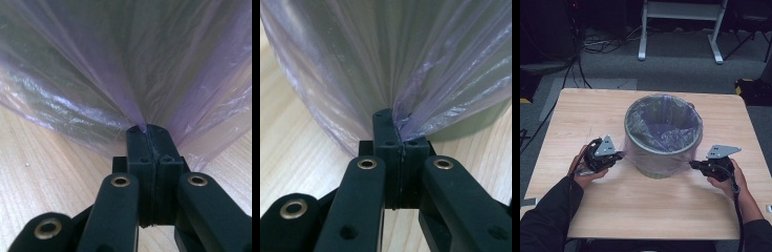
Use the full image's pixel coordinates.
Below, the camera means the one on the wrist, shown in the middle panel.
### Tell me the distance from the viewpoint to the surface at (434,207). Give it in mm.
around 75 millimeters

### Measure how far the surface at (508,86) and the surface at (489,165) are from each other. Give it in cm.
around 5.7 centimeters

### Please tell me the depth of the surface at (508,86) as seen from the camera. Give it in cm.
around 13.1 centimeters

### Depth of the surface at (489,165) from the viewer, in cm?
around 15.9 centimeters

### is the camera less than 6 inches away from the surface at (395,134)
yes

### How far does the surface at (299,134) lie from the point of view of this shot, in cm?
around 19.1 centimeters

